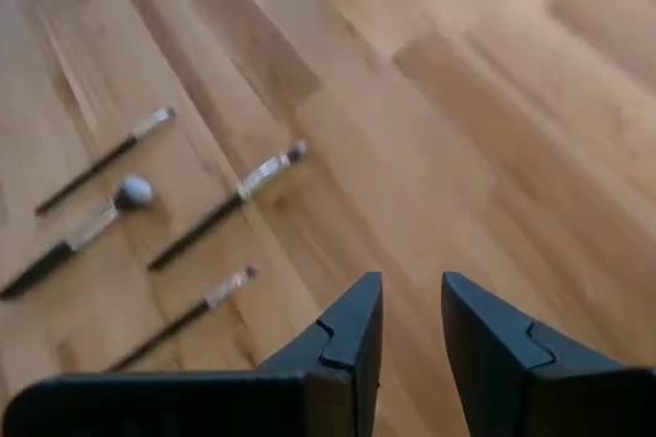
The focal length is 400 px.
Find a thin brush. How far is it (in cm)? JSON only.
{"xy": [282, 162], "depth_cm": 26.6}
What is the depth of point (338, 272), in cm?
23.4
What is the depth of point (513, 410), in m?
0.064
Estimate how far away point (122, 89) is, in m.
0.330
